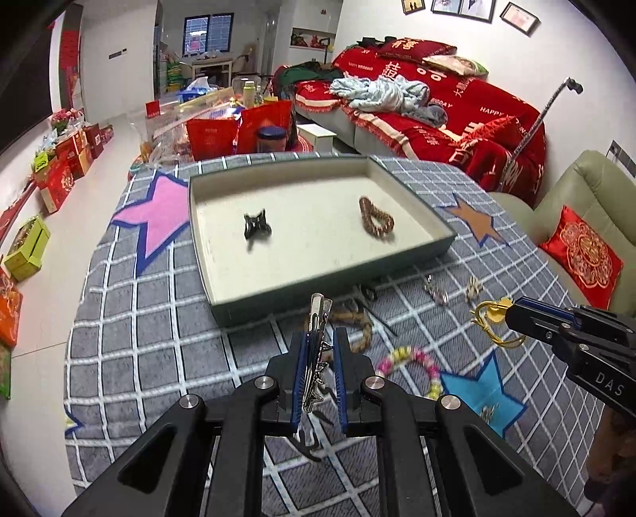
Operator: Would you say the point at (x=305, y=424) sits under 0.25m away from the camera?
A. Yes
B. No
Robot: A. Yes
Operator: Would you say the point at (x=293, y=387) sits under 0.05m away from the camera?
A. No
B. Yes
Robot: A. No
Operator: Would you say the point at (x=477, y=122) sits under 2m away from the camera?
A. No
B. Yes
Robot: B. Yes
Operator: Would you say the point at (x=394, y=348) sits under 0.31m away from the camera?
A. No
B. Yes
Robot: B. Yes
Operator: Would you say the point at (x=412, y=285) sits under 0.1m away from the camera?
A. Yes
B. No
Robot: B. No
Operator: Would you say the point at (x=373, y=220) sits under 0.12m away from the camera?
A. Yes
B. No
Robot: B. No
